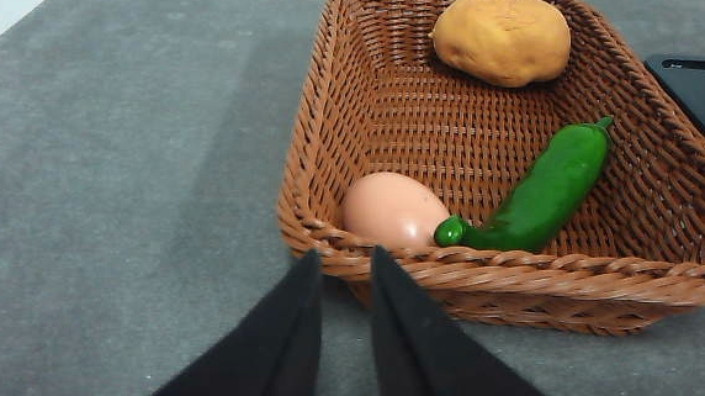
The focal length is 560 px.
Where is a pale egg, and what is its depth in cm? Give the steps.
Pixel: (393, 210)
Endpoints: (347, 190), (434, 230)
Size in pixels = √((434 − 347)² + (230 − 190)²) = 96 px
Real size ≈ 4.4 cm
Depth = focal length × real size / size in pixels = 560 × 4.4 / 96 = 25.7 cm
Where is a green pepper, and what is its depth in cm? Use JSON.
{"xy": [541, 191], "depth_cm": 27.2}
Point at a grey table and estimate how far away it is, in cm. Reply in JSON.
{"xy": [117, 154], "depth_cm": 34.2}
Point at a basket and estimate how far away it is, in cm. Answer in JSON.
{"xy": [350, 80], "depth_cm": 35.2}
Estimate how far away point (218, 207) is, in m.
0.306
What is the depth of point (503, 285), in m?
0.193
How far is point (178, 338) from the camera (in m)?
0.238
